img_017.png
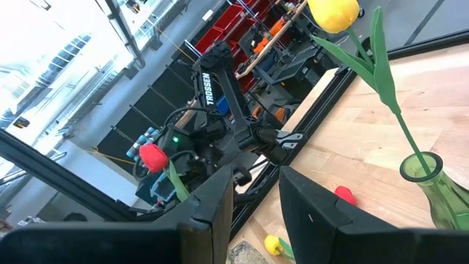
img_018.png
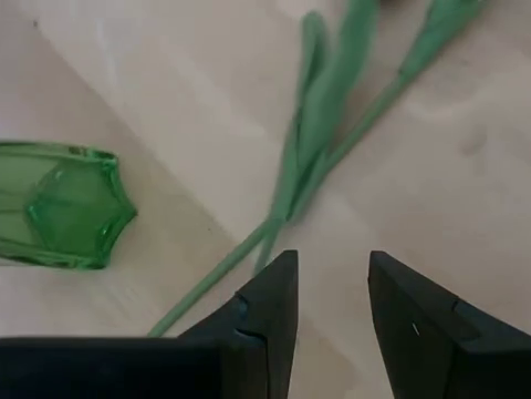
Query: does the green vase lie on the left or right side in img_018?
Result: Left.
